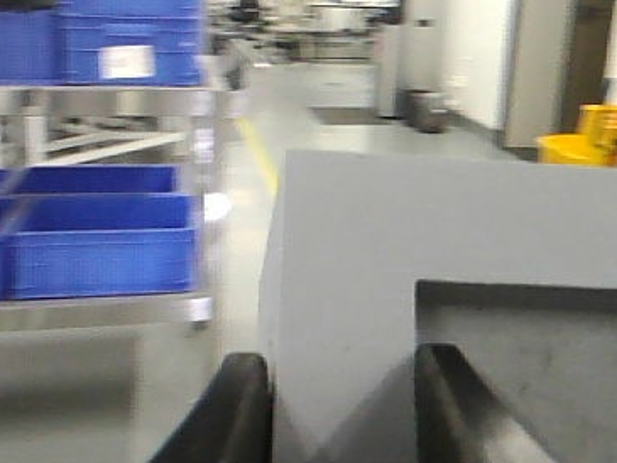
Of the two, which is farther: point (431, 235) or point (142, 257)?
point (142, 257)

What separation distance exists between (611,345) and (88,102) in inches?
68.57

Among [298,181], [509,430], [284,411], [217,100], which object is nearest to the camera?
[509,430]

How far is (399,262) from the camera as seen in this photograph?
138 mm

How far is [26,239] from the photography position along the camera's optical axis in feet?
6.363

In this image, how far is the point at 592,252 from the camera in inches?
5.49

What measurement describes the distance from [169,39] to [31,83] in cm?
33.1

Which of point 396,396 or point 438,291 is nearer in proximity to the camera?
point 396,396

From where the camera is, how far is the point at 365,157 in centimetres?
14.9

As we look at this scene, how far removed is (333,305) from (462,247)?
0.030 m

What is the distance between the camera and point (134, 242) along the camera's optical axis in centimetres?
197.5

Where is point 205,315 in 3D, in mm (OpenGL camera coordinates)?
(-241, -196, -1987)

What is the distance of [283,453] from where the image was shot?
0.374 feet

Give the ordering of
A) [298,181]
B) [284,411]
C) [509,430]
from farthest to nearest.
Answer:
[298,181]
[284,411]
[509,430]

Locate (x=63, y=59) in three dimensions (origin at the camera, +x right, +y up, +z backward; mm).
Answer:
(-574, 404, -1980)

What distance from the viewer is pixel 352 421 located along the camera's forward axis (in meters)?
0.116

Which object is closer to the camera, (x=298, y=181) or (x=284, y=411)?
(x=284, y=411)

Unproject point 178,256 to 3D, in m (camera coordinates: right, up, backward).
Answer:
(-0.309, -0.058, -2.009)

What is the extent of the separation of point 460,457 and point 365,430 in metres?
0.027

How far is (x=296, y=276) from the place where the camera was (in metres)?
0.126

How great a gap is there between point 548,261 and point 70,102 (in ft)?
5.722

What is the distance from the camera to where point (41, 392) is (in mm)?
2348

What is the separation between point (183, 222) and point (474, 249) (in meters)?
2.153
